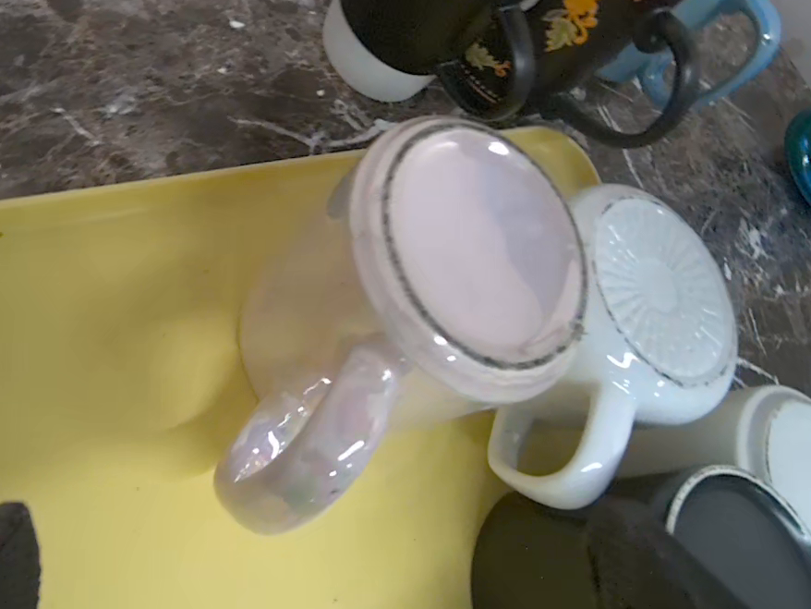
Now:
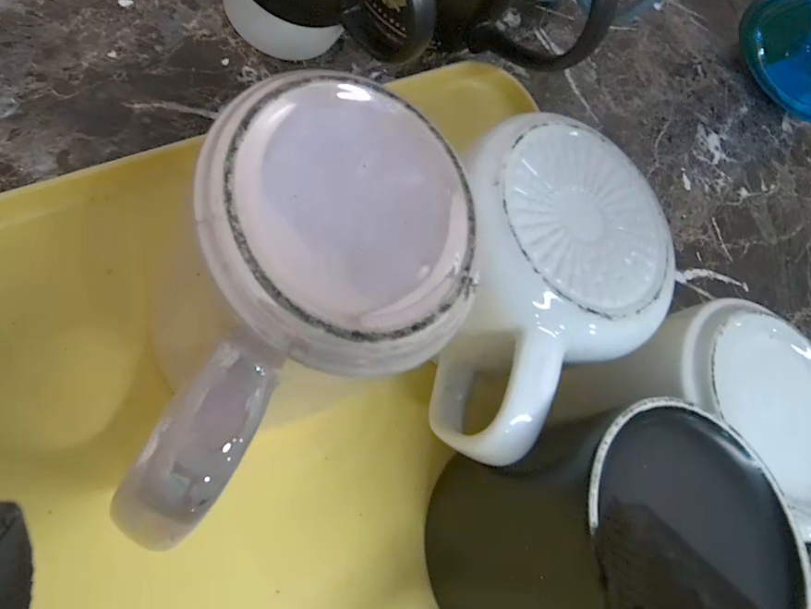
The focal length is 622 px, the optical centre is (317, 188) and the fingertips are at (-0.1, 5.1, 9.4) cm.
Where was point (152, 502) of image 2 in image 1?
[278, 487]
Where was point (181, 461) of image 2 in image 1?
[320, 450]
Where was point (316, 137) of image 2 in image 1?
[458, 178]
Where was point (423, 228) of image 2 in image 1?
[543, 275]
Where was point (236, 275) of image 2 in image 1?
[387, 289]
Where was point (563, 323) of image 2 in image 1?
[636, 384]
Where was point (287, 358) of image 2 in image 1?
[418, 372]
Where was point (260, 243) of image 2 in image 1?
[410, 264]
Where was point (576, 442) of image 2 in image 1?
[643, 495]
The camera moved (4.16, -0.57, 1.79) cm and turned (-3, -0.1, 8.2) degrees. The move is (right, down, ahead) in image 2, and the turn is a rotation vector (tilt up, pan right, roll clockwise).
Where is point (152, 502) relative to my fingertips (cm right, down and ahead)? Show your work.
Same point in image 1: (278, 487)
Lens distortion: small
Corrected for the turn = (278, 487) rotated by (3, 0.1, -8.2) degrees = (320, 450)
Shift in x = 320 − 152 = 168 px
Pixels from centre = 320 − 317 = 3 px
Depth = (focal length × move right − pixels from centre × move ahead) ÷ shift = (622 × 4.16 − 3 × 1.79) ÷ 168 = (2587.52 − 5.37) ÷ 168 = 2582.15 ÷ 168 = 15.4 cm
Right of the camera ≈ -4.1 cm
Down from the camera ≈ 7.3 cm
From the fingertips = (right, down, depth) − fingertips = (-4.1, 7.3, 15.4) − (-0.1, 5.1, 9.4) = (-4.0, 2.2, 6.0) cm
Between the fingers? no
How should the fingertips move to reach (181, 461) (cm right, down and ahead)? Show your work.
Same point in image 1: (320, 450)
Lens distortion: small
Corrected for the turn = (320, 450) rotated by (3, 0.1, -8.2) degrees = (355, 409)
Shift in x = 355 − 181 = 174 px
Pixels from centre = 355 − 317 = 38 px
Depth = (focal length × move right − pixels from centre × move ahead) ÷ shift = (622 × 4.16 − 38 × 1.79) ÷ 174 = (2587.52 − 68.02) ÷ 174 = 2519.5 ÷ 174 = 14.5 cm
Right of the camera ≈ -3.2 cm
Down from the camera ≈ 5.9 cm
From the fingertips = (right, down, depth) − fingertips = (-3.2, 5.9, 14.5) − (-0.1, 5.1, 9.4) = (-3.1, 0.8, 5.1) cm
Between the fingers? no
